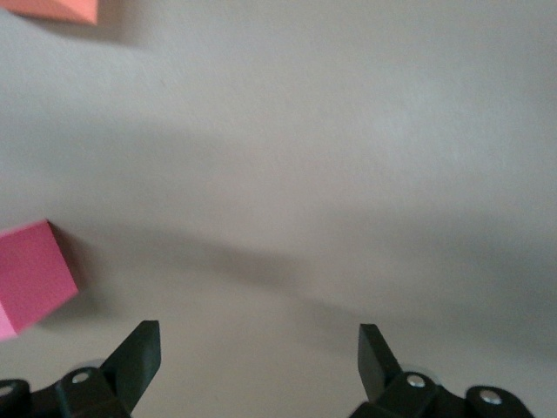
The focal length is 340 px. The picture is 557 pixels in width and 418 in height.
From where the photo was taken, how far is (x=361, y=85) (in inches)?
8.61

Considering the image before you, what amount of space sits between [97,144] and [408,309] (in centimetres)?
25.3

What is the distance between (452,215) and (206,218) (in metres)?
0.172

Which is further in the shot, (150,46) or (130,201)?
(130,201)

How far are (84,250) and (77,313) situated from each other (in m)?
0.053

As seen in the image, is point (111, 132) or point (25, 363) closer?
point (111, 132)

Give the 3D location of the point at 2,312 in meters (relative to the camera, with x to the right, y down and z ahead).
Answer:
(-0.164, 0.058, 0.196)

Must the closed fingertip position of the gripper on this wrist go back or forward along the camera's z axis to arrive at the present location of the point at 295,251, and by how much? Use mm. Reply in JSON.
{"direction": "forward", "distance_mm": 79}

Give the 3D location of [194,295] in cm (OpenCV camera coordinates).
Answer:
(-6.5, 6.2, 25.3)

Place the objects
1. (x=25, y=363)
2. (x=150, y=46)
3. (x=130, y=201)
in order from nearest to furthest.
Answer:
(x=150, y=46) < (x=130, y=201) < (x=25, y=363)

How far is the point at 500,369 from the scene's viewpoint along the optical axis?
0.257 metres

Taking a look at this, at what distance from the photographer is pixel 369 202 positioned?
0.234 m

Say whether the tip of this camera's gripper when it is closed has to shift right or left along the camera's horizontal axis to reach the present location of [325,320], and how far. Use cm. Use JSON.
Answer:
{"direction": "right", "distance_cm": 4.4}

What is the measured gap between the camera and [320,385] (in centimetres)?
26.6

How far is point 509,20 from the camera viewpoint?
20.8 cm

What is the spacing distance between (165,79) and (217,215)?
9.7 centimetres

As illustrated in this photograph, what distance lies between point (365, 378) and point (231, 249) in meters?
0.135

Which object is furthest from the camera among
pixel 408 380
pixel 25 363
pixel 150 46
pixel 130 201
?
pixel 25 363

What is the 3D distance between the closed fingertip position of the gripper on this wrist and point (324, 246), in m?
0.096

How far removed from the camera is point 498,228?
23.5cm

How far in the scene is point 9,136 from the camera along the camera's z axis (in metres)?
0.233

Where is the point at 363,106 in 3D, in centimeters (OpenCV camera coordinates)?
(5.4, -7.0, 22.1)

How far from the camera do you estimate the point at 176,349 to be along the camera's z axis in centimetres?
26.3

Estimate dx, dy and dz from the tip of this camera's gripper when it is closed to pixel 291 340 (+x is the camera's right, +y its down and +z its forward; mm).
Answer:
(18, 35, 94)

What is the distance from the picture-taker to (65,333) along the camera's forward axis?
0.866 ft

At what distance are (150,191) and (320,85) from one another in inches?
5.42

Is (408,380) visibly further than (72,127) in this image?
No
